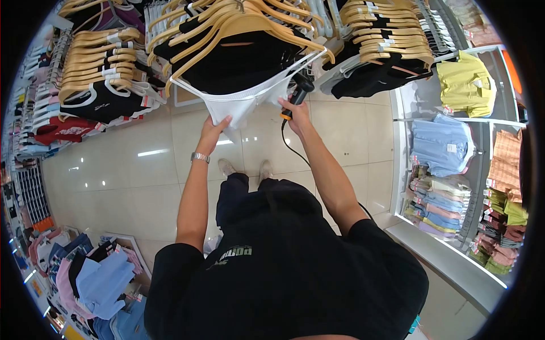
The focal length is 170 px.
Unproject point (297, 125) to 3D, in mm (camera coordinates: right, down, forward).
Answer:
(89, -126, 491)

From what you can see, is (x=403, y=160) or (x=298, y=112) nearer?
(x=298, y=112)

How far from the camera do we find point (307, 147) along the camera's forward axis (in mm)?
481

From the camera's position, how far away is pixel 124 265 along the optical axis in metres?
0.96

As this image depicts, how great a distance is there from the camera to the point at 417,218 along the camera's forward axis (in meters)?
1.08

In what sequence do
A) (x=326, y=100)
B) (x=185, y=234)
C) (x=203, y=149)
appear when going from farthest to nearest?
1. (x=326, y=100)
2. (x=203, y=149)
3. (x=185, y=234)

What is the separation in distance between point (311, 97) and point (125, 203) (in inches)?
83.20

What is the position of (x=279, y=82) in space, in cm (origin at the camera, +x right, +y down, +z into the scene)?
(3.1, -22.2, 40.6)

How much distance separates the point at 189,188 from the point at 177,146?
96.7cm

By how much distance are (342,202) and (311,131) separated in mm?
214

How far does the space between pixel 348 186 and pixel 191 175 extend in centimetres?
40.9

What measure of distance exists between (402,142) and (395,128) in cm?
14.6

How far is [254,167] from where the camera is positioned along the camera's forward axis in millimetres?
1377

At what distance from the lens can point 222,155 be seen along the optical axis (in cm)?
124.6

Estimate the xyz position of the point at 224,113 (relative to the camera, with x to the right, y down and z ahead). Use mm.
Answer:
(-120, -157, 470)

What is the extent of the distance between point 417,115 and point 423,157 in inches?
20.30

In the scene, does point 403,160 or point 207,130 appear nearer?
point 207,130

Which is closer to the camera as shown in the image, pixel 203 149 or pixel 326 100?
pixel 203 149

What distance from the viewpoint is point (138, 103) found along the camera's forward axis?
53.1cm

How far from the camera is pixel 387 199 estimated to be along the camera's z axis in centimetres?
148.6

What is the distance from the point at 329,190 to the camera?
0.41 m

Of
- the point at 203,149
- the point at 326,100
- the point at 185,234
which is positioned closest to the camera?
the point at 185,234

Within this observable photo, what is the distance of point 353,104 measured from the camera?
4.379 ft
